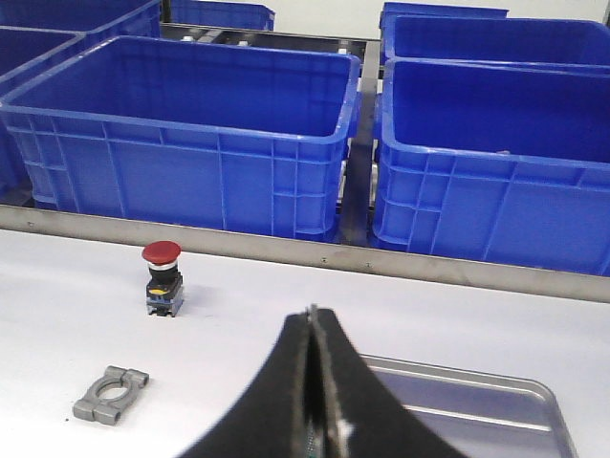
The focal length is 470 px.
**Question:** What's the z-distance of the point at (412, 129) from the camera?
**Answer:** around 80.8 cm

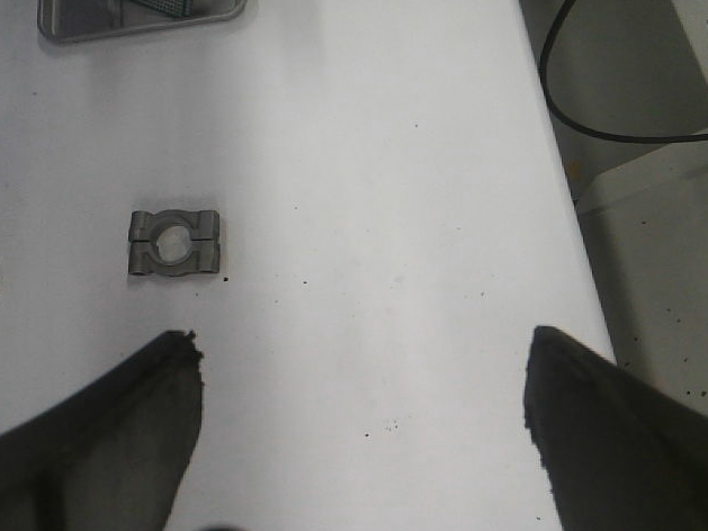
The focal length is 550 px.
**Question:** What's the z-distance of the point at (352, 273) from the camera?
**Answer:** around 32.8 cm

